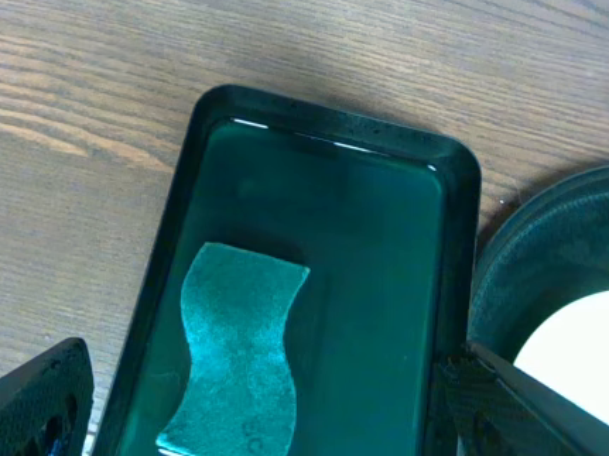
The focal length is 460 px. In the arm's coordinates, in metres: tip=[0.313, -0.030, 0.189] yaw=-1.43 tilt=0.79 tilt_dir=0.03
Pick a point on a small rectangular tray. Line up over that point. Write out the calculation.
Small rectangular tray: pixel (320, 187)
Going straight down, the gripper lands at: (234, 359)
Error right in the image ≈ 0.057 m
Error up in the image ≈ 0.114 m
Image right, in the arm's axes = (cos(yaw), sin(yaw)) = (cos(-1.43), sin(-1.43)) = (0.140, -0.990)
Image up, in the arm's axes = (-sin(yaw), cos(yaw)) = (0.990, 0.140)
Move = error right * image right + error up * image up = 0.057 * (0.140, -0.990) + 0.114 * (0.990, 0.140) = (0.121, -0.040) m
New position = tip + move = (0.313, -0.030) + (0.121, -0.040) = (0.434, -0.070) m
Distance to move = sqrt(0.121^2 + (-0.040)^2) = 0.127 m
Lined up before the move (within 0.02 m)? 0.127 >= 0.02, so no
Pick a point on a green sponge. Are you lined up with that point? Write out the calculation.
Green sponge: pixel (235, 415)
Going straight down, the gripper lands at: (234, 359)
Error right in the image ≈ 0.002 m
Error up in the image ≈ -0.030 m
Image right, in the arm's axes = (cos(yaw), sin(yaw)) = (cos(-1.43), sin(-1.43)) = (0.140, -0.990)
Image up, in the arm's axes = (-sin(yaw), cos(yaw)) = (0.990, 0.140)
Move = error right * image right + error up * image up = 0.002 * (0.140, -0.990) + (-0.030) * (0.990, 0.140) = (-0.029, -0.006) m
New position = tip + move = (0.313, -0.030) + (-0.029, -0.006) = (0.284, -0.036) m
Distance to move = sqrt((-0.029)^2 + (-0.006)^2) = 0.030 m
Lined up (within 0.02 m)? 0.030 >= 0.02, so no
